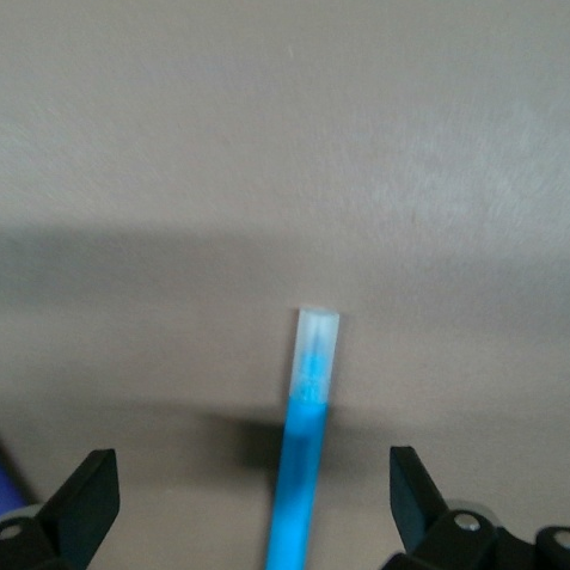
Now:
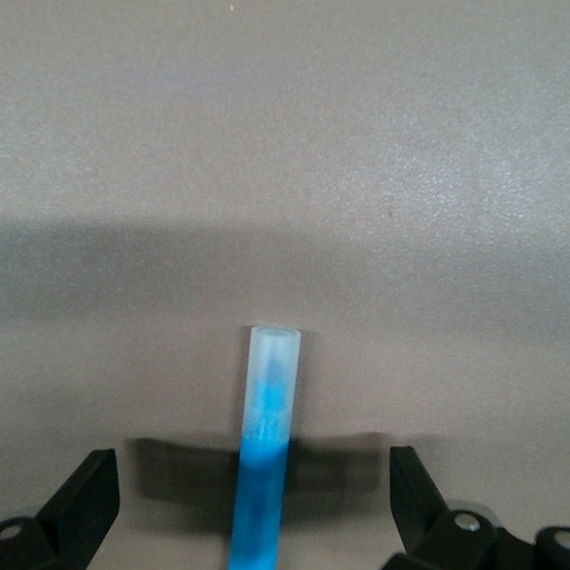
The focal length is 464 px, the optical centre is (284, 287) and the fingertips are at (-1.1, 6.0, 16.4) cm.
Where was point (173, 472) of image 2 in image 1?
[227, 434]
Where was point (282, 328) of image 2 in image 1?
[324, 310]
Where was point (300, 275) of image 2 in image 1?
[339, 267]
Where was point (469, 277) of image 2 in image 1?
[475, 273]
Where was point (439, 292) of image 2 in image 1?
[450, 284]
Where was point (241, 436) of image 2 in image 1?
[288, 400]
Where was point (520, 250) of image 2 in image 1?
[517, 251]
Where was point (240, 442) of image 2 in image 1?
[287, 406]
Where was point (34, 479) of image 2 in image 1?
[98, 435]
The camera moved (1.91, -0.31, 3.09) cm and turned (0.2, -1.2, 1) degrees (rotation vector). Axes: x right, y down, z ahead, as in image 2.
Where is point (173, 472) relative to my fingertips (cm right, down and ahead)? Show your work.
Same point in image 1: (227, 434)
Lens distortion: small
Without the rotation = (227, 434) rotated by (-0.2, 1.2, -1) degrees = (239, 436)
Disparity in x = 239 - 173 = 66 px
Pixels from centre = 239 - 284 = -45 px
Depth = (focal length * move right - pixels from centre * move ahead) / disparity = (464 * 1.91 - (-45) * 3.09) / 66 = (886.24 - (-139.05)) / 66 = 1025.29 / 66 = 15.5 cm
Right of the camera = (x - centre x) * depth / focal length = (173 - 284) * 15.5 / 464 = -3.7 cm
Down from the camera = (y - centre y) * depth / focal length = (472 - 287) * 15.5 / 464 = 6.2 cm
From the fingertips = (right, down, depth) - fingertips = (-3.7, 6.2, 15.5) - (-1.1, 6.0, 16.4) = (-2.6, 0.2, -0.9) cm
Between the fingers? maybe
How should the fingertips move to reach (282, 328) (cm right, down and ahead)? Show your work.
Same point in image 1: (324, 310)
Lens distortion: small
Without the rotation = (324, 310) rotated by (-0.2, 1.2, -1) degrees = (334, 311)
Disparity in x = 334 - 282 = 52 px
Pixels from centre = 334 - 284 = 50 px
Depth = (focal length * move right - pixels from centre * move ahead) / disparity = (464 * 1.91 - 50 * 3.09) / 52 = (886.24 - 154.5) / 52 = 731.74 / 52 = 14.1 cm
Right of the camera = (x - centre x) * depth / focal length = (282 - 284) * 14.1 / 464 = -0.1 cm
Down from the camera = (y - centre y) * depth / focal length = (328 - 287) * 14.1 / 464 = 1.2 cm
From the fingertips = (right, down, depth) - fingertips = (-0.1, 1.2, 14.1) - (-1.1, 6.0, 16.4) = (1.0, -4.8, -2.3) cm
Between the fingers? no
